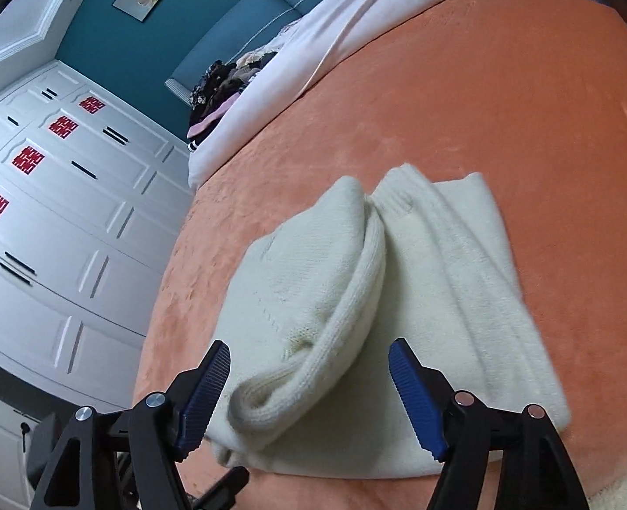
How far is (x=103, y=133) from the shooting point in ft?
4.481

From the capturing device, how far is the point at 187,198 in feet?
6.010

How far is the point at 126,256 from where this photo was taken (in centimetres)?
126.3

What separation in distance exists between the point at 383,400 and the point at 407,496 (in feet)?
0.250

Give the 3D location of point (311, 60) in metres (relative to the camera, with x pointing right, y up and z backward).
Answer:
(-0.004, 0.672, -0.767)

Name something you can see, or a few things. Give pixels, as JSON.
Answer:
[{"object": "garment", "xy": [373, 310]}]

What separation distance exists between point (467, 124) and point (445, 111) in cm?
5.5

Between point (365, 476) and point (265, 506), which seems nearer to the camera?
point (365, 476)

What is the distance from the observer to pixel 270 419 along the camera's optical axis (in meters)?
0.118

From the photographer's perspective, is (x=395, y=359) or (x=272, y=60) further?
(x=272, y=60)

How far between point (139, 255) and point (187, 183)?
0.778m

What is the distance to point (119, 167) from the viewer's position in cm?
141.5

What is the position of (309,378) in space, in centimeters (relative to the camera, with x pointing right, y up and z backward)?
(-0.2, -6.4, -13.0)

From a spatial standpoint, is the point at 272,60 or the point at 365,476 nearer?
the point at 365,476

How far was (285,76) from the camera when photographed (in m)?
0.801

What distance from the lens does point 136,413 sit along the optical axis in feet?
0.190

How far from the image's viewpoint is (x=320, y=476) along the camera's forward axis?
0.159 metres

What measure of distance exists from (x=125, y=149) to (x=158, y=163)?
301mm
